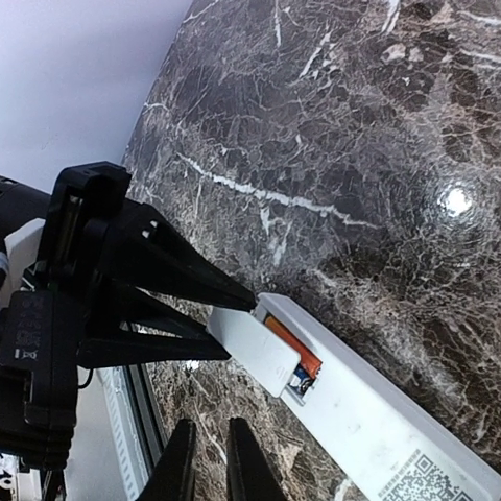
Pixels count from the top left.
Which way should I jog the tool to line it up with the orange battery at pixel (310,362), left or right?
right

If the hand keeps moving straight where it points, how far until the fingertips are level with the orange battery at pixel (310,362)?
5.0 cm

